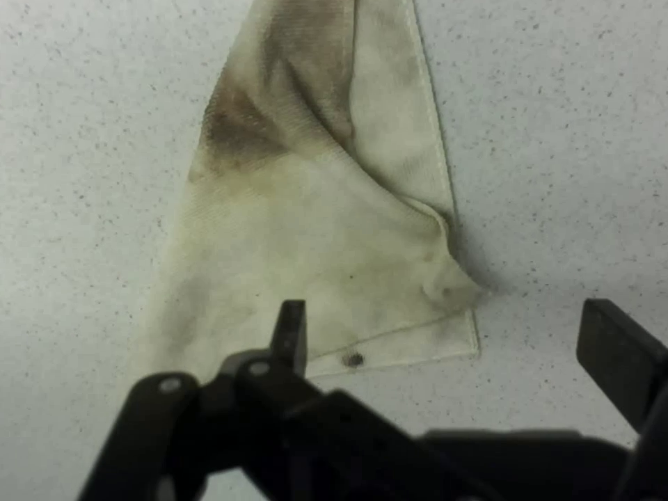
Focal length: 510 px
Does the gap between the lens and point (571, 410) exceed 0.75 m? no
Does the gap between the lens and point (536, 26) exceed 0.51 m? no
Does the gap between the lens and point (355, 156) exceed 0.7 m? no
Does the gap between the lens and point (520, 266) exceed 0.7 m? no
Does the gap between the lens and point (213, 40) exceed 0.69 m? no
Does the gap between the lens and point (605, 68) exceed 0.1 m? yes
